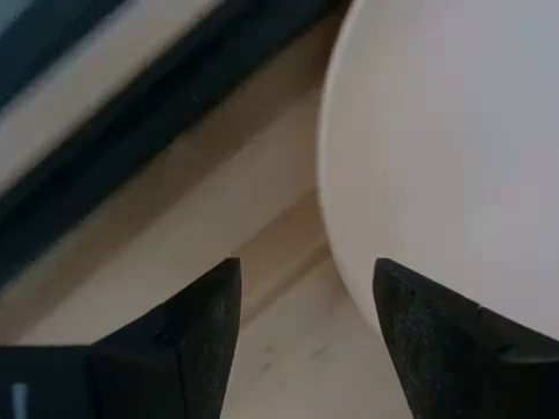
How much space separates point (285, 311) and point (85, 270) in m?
0.066

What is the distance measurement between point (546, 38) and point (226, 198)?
121 millimetres

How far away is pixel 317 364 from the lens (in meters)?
0.132

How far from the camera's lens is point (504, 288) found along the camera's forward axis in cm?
13.7

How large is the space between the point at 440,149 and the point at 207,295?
0.093 m

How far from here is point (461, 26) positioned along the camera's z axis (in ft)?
0.406

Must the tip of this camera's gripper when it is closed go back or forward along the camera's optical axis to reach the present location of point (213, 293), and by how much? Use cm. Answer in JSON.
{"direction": "back", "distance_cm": 2.9}

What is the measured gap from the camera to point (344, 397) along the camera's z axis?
0.443ft

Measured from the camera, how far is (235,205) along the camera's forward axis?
0.123 m

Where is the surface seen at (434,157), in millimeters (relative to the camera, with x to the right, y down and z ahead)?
(53, -18, 128)

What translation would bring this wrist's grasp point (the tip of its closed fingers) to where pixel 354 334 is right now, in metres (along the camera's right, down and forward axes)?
(0.016, 0.024, 0.023)

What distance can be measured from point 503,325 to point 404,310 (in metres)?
0.022

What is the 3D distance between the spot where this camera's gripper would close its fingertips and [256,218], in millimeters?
29

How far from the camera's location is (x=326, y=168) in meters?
0.124

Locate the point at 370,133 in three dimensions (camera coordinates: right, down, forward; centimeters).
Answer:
(3.0, -2.5, 12.5)

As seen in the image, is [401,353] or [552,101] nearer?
[401,353]

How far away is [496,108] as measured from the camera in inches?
5.05

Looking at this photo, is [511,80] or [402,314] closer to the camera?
[402,314]

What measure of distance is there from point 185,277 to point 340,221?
5.5 cm

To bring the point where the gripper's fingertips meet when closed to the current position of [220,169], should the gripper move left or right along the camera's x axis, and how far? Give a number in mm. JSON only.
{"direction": "left", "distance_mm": 29}

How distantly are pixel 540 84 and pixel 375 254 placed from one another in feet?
0.269

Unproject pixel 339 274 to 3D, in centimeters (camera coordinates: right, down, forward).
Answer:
(2.1, 2.3, 13.2)

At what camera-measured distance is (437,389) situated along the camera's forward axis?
72 millimetres

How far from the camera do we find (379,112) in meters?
0.124
